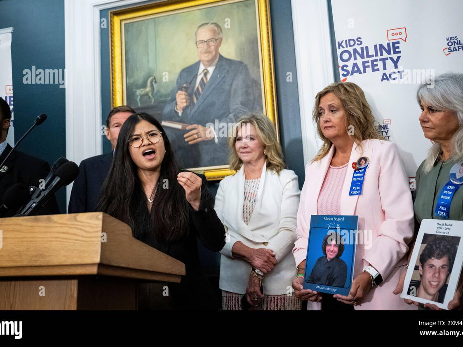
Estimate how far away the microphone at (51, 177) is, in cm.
208.6
